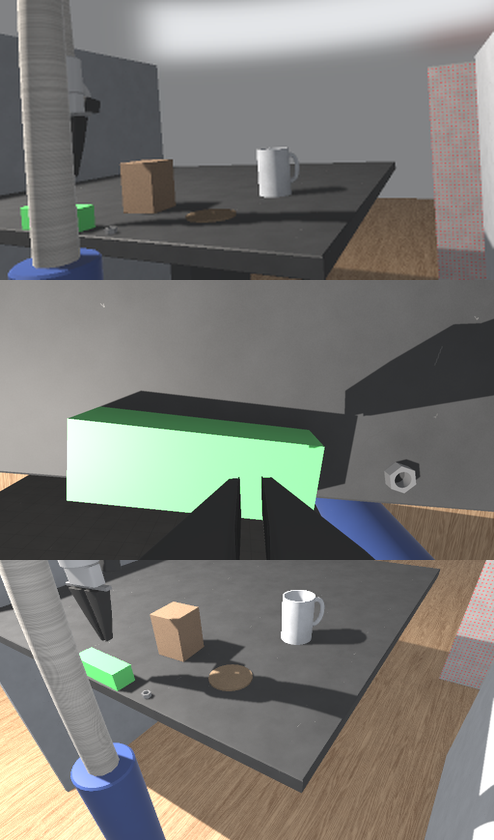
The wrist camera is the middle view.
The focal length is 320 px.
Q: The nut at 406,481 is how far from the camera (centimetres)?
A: 20.9 centimetres
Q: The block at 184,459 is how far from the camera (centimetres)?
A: 16.7 centimetres
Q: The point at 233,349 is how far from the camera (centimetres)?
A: 19.4 centimetres
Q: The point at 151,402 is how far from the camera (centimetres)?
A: 19.9 centimetres
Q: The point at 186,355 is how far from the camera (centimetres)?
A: 19.4 centimetres
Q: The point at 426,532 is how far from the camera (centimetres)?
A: 113.1 centimetres
